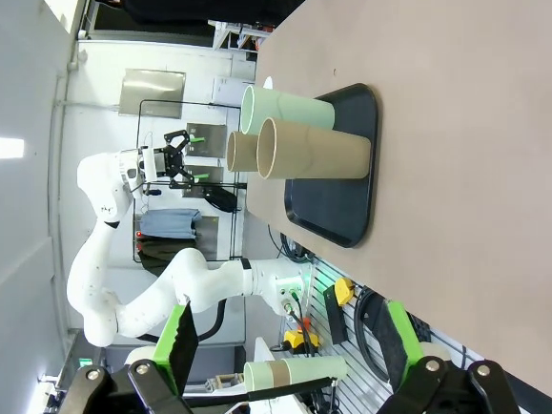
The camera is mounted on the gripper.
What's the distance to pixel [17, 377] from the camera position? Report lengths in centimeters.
Somewhere near 235.5cm.
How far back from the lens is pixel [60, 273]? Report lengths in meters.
The camera is 3.849m from pixel [60, 273].
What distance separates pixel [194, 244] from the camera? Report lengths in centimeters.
Roughly 399.7cm.
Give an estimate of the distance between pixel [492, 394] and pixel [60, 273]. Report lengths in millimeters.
I get 4820mm.
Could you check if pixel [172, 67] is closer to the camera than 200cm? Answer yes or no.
No
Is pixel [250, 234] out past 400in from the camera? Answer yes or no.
No
